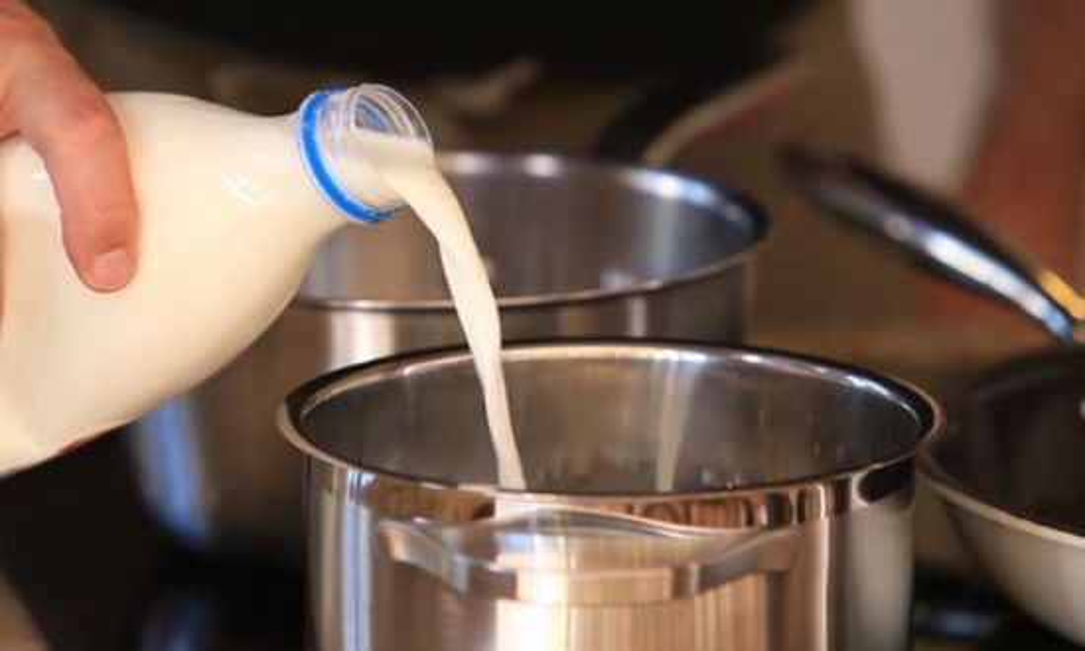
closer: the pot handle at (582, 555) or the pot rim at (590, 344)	pot handle
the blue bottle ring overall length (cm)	3.8
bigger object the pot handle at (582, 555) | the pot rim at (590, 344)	pot rim
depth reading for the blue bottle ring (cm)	92.4
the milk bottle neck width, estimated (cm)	3.8
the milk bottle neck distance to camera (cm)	92.0
